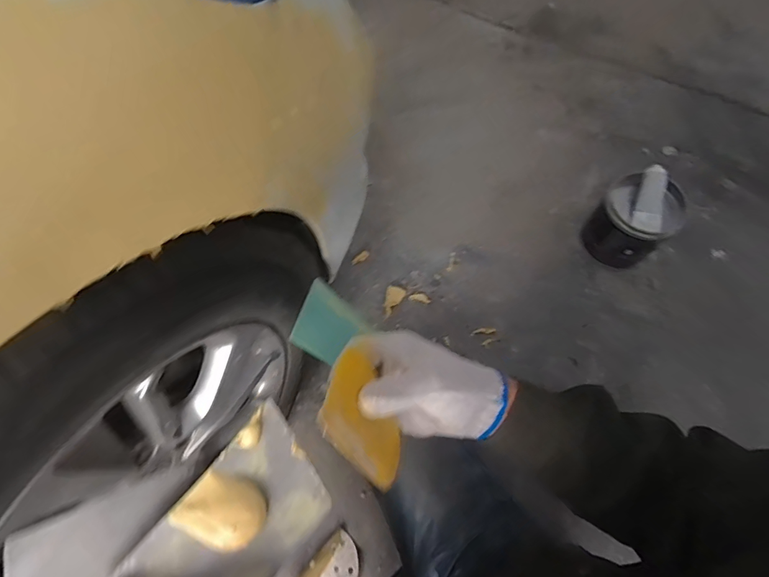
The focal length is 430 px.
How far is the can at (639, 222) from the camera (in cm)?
91.2
